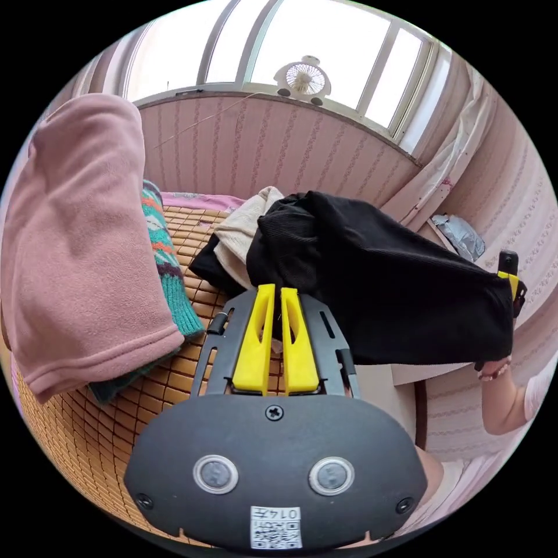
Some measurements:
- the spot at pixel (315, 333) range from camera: 84mm
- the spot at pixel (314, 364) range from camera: 69mm
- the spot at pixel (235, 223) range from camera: 244mm
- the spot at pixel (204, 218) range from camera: 355mm
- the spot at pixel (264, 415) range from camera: 45mm
